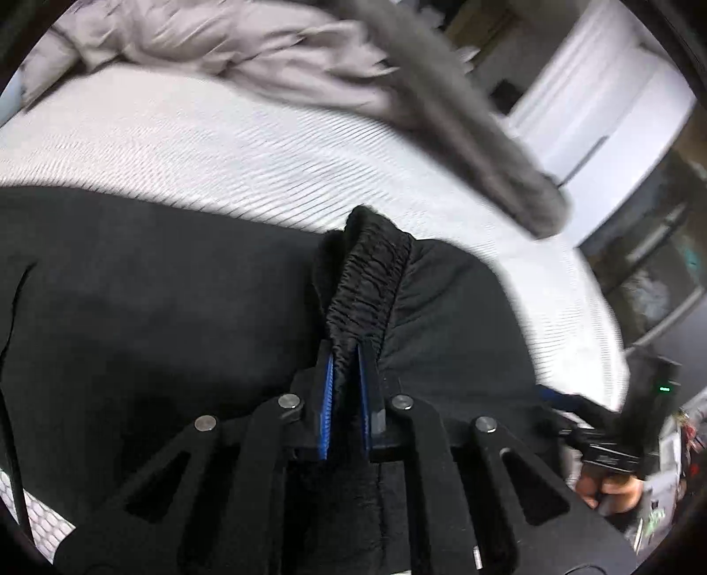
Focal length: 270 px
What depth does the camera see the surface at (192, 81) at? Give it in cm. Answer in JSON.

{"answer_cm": 37.8}

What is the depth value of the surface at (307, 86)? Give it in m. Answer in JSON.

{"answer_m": 0.451}

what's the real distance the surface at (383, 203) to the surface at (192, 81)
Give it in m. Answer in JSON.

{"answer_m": 0.475}

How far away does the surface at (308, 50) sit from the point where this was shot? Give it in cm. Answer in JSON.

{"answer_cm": 41.8}

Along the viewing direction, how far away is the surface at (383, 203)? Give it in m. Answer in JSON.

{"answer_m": 0.402}

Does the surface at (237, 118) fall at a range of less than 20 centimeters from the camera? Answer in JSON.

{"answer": false}

